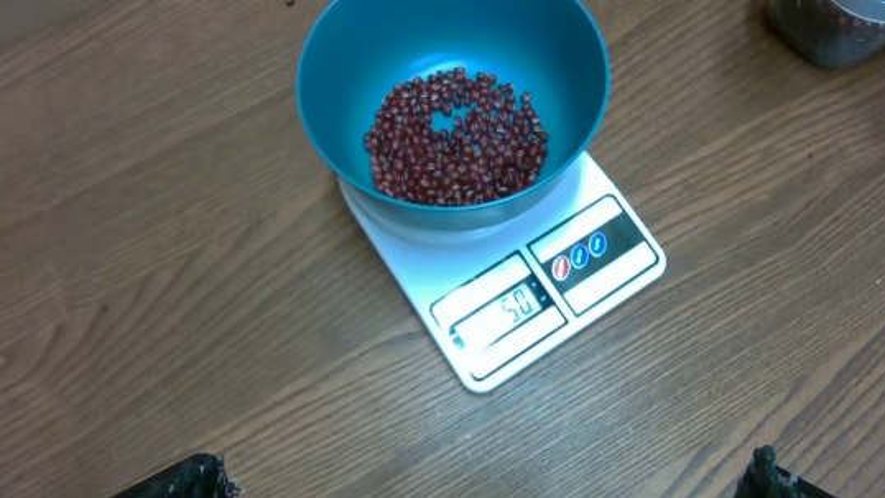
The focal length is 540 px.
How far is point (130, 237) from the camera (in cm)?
36.8
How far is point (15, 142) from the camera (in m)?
0.394
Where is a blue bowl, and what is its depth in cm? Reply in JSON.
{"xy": [382, 41], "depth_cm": 32.7}
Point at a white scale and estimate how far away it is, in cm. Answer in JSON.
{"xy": [510, 285], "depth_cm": 33.1}
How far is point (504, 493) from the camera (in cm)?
31.2
